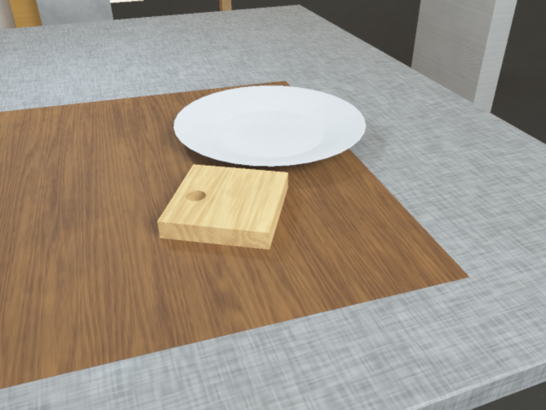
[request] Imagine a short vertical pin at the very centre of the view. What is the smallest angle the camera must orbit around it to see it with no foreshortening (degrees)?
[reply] 33°
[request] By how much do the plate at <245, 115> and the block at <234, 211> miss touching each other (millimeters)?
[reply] 6 millimetres
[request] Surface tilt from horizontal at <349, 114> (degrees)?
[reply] 21°
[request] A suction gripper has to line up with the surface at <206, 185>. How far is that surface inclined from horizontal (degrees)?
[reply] 0°
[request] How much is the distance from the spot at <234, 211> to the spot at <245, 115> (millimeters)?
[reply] 271 millimetres
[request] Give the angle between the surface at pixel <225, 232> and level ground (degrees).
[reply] 89°
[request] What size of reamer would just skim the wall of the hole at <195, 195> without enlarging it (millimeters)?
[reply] 21 millimetres
